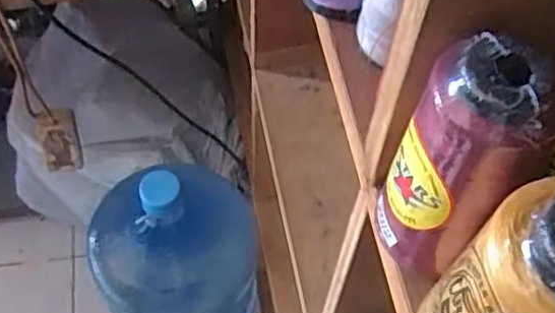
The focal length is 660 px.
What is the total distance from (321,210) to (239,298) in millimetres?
405

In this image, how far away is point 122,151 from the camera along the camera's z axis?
114.2cm

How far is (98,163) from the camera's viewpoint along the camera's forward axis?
1.145 meters

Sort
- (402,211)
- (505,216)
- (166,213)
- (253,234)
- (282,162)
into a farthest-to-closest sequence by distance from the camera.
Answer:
(253,234), (166,213), (282,162), (402,211), (505,216)

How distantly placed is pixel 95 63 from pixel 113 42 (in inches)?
1.98

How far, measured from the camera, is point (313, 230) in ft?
2.150

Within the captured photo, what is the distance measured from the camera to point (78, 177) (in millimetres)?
1178

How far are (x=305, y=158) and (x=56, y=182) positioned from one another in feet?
2.290

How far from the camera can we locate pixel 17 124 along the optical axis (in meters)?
1.146

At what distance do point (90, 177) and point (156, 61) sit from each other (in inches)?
9.29

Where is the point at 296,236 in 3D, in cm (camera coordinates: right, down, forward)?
(1.9, 8.0, 66.1)

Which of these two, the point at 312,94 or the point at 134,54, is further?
the point at 134,54

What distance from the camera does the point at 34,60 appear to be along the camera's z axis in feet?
3.797

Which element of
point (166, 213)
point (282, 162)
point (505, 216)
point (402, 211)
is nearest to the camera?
point (505, 216)

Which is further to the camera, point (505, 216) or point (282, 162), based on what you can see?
point (282, 162)

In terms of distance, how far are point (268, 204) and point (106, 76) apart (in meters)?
0.377

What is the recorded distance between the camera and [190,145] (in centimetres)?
113.9

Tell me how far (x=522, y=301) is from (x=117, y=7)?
107.1 centimetres

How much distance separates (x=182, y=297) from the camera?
98.1 centimetres

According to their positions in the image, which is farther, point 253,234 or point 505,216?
point 253,234

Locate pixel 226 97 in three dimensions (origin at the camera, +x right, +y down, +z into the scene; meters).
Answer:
(-0.093, -0.106, 1.190)

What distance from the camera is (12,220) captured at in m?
1.329

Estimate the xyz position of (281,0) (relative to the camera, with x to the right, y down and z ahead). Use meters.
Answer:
(0.003, -0.158, 0.682)
